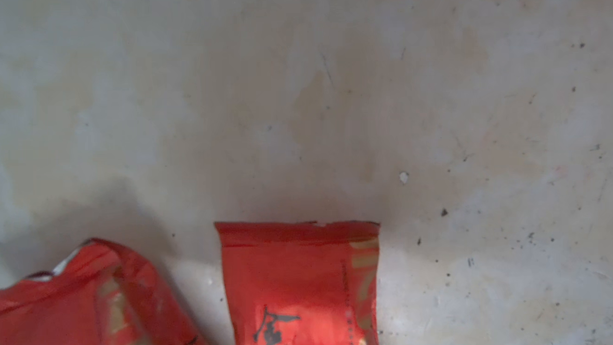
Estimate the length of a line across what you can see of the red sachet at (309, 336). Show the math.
Actual size ≈ 4.9 cm
Opposite edges: (235, 340), (376, 333)
Size in the image = √((376 - 235)² + (340 - 333)²) = 141 px
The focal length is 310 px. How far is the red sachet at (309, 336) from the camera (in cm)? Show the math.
Distance = focal length × actual size / size in the image = 310 × 4.9 / 141 = 10.8 cm
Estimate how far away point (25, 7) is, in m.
0.09
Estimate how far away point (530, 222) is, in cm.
12.2
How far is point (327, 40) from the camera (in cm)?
10.0
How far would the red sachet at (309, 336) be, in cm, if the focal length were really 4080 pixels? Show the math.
Distance = focal length × actual size / size in the image = 4080 × 4.9 / 141 = 141.8 cm
